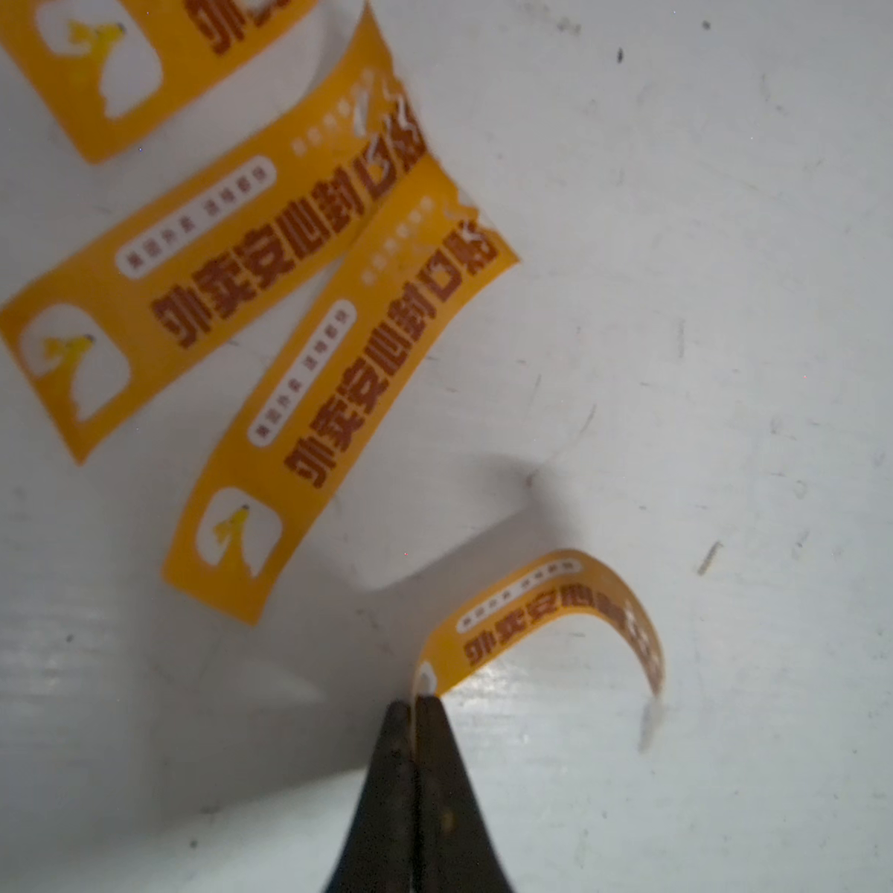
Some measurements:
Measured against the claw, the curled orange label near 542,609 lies right.
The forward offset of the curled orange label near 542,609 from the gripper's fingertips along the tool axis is 14 mm.
